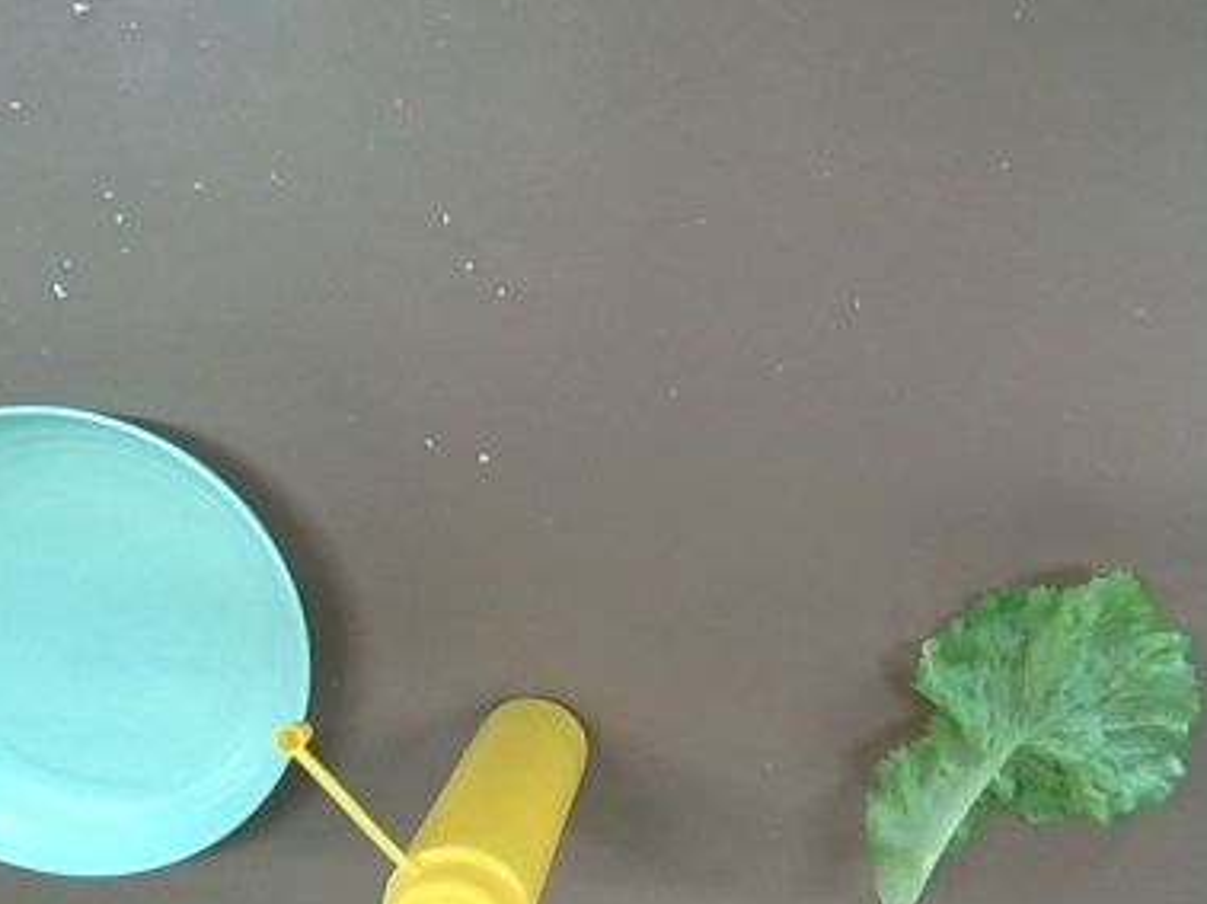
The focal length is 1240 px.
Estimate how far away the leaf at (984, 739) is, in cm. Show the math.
Physical size ≈ 14.8 cm
Opposite edges: (867, 794), (1189, 645)
Size in the image = √((1189 − 867)² + (794 − 645)²) = 355 px
Distance = focal length × physical size / size in the image = 1240 × 14.8 / 355 = 51.7 cm
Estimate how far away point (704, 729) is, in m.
0.530
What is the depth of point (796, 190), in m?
0.481
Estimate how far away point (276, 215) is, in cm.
48.1
